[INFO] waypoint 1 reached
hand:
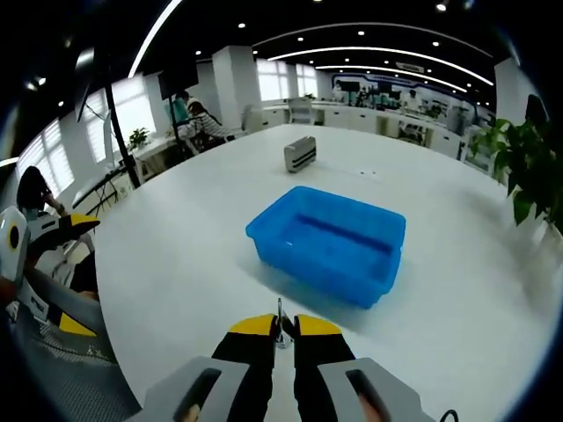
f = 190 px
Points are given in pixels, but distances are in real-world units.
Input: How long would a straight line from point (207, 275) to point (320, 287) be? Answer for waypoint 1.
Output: about 14.4 centimeters
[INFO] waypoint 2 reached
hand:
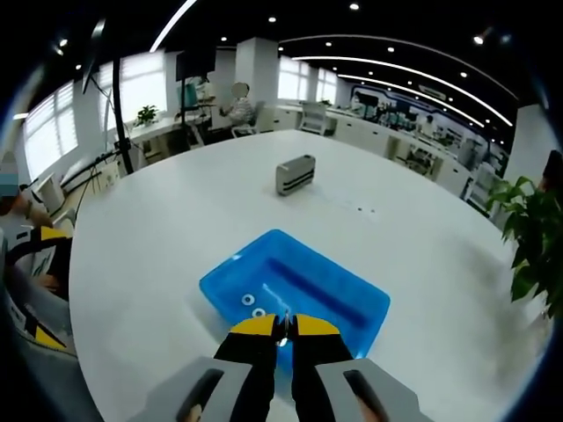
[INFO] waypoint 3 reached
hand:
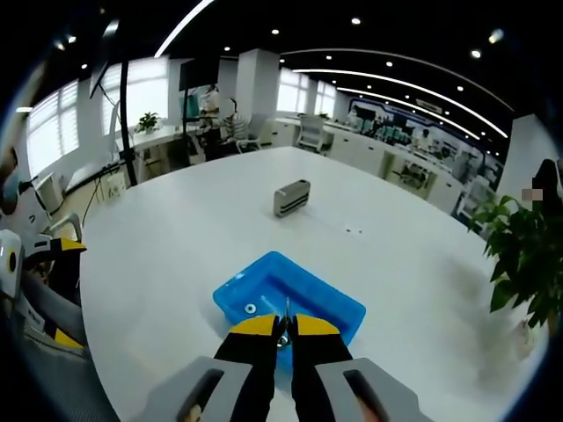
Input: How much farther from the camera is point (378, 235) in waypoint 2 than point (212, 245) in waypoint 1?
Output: 5.2 centimeters
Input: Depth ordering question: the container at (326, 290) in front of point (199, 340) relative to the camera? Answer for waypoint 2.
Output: no
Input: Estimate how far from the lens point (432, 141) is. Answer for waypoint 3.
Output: about 331.3 centimeters
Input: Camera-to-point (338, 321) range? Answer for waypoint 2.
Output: about 19.2 centimeters
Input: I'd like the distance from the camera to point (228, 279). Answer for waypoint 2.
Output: about 19.8 centimeters
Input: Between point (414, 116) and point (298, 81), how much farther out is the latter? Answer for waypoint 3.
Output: about 101.5 centimeters
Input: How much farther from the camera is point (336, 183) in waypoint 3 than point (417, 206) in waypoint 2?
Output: 24.9 centimeters
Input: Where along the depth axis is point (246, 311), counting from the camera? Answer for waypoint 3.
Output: about 24.3 centimeters
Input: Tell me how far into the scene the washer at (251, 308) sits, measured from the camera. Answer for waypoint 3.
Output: about 25.0 centimeters
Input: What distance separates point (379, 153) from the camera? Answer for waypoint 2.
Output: about 210.1 centimeters
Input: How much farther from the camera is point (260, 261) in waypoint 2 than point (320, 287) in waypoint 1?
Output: 4.5 centimeters
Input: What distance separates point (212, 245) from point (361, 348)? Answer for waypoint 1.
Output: about 24.1 centimeters
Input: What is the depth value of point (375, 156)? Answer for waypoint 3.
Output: about 215.8 centimeters
